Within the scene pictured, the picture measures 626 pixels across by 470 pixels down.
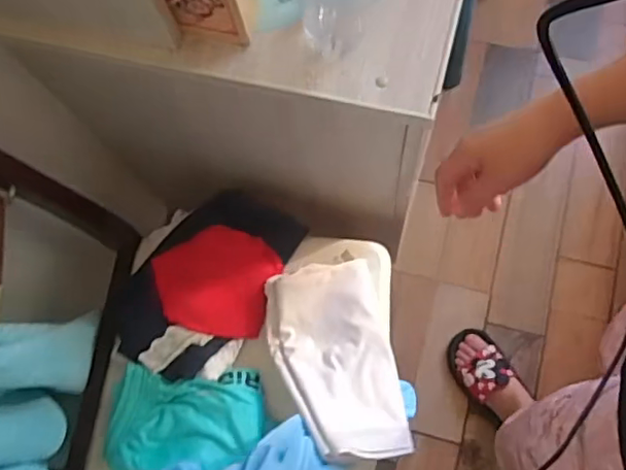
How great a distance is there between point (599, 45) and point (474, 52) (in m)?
0.289

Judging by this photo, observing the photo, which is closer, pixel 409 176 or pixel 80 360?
pixel 80 360

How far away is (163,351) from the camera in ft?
2.611

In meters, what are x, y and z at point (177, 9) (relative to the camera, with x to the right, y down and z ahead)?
(-0.128, -0.212, 0.561)

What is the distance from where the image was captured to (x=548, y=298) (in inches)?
48.02

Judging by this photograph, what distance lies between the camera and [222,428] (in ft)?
2.470

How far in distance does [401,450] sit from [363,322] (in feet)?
0.559

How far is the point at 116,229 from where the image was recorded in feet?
2.707

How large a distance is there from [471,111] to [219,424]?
1.043 m

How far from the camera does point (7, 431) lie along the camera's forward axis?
65.7cm

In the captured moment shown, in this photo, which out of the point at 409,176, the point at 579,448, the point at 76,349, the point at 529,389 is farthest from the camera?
the point at 529,389

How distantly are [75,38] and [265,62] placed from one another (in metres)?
0.200

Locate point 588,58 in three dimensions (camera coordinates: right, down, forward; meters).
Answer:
(0.634, -0.406, 1.368)

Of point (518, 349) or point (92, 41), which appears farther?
point (518, 349)

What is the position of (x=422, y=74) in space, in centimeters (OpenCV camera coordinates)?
(10.2, -14.9, 55.5)

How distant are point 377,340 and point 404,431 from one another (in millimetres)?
121

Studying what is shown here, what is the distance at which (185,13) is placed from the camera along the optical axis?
568 mm

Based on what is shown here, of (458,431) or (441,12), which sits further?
(458,431)

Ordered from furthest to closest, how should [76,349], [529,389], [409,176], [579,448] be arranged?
1. [529,389]
2. [409,176]
3. [76,349]
4. [579,448]

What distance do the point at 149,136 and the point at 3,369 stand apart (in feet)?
1.434

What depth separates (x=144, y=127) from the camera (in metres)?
0.899

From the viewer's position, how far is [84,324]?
791 mm

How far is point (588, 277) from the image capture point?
1247 mm
